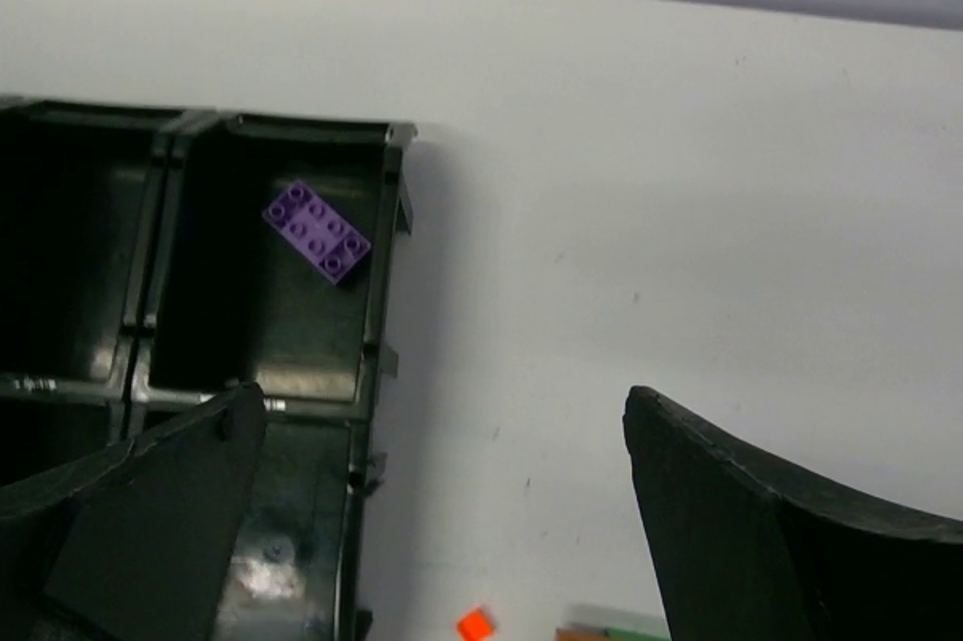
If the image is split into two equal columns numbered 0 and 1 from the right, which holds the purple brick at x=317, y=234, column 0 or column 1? column 1
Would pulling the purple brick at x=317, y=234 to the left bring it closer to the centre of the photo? no
